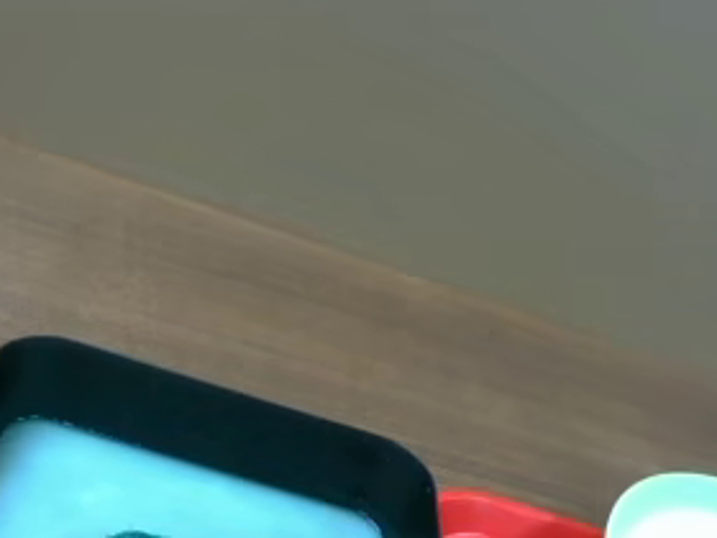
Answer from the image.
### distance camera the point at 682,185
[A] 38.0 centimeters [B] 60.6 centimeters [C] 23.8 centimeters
B

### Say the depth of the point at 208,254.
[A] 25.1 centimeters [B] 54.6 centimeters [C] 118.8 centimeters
B

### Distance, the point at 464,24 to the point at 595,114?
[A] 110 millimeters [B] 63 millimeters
A

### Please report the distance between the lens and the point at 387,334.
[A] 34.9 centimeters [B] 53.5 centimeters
B

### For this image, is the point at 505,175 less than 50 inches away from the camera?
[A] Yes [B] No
A

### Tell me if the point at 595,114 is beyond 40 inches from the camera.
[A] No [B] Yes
A

